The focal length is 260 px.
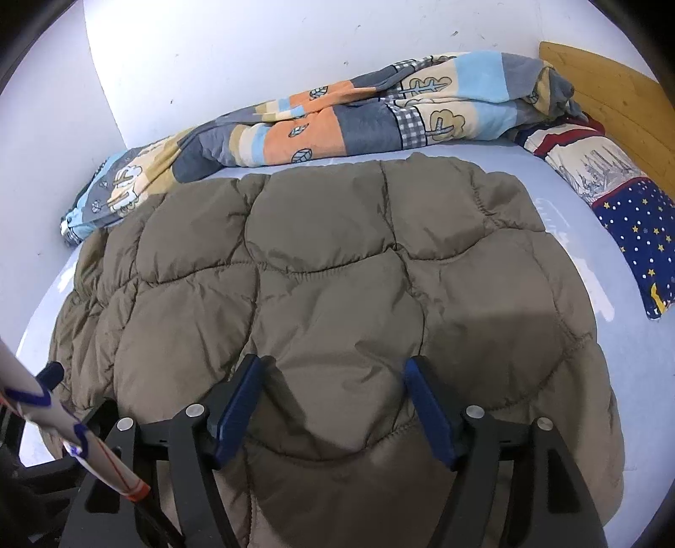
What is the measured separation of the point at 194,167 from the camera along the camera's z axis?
53.4cm

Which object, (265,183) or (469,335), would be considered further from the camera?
(265,183)

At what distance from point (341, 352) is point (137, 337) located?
0.121 meters

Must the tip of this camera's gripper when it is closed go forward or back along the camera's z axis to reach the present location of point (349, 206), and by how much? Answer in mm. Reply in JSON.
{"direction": "forward", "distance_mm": 22}

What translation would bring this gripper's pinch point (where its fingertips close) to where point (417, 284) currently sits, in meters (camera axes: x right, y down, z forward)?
(0.043, -0.040, 0.003)

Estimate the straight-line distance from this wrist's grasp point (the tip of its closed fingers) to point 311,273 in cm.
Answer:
4.8

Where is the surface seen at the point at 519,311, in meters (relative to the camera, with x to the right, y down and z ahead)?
(0.103, 0.012, 0.116)

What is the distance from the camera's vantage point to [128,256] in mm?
155

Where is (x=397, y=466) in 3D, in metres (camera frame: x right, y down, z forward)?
(0.026, 0.071, 0.085)

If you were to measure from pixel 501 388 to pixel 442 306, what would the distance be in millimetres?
52

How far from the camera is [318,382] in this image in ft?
0.344

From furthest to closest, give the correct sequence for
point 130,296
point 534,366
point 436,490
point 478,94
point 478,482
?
point 478,94 > point 130,296 > point 534,366 > point 436,490 > point 478,482

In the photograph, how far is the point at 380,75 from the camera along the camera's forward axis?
487 mm

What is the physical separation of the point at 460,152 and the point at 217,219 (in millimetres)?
513

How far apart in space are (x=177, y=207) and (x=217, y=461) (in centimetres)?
17.0

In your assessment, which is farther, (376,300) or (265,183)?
(265,183)

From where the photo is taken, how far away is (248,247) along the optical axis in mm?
149

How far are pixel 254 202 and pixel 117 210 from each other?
736 millimetres

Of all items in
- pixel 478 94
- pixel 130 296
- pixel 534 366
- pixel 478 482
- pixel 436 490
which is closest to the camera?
pixel 478 482

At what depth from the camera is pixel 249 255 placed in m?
0.148

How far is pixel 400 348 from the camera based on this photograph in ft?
0.364

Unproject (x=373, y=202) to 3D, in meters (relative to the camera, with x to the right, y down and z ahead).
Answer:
(0.025, -0.055, 0.154)

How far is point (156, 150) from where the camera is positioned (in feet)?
1.979

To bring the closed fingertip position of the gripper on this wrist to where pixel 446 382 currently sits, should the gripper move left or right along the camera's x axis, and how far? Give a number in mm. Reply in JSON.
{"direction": "right", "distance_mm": 50}

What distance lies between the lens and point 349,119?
44.8 centimetres

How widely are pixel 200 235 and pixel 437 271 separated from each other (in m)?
0.146

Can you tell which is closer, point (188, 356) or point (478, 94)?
point (188, 356)
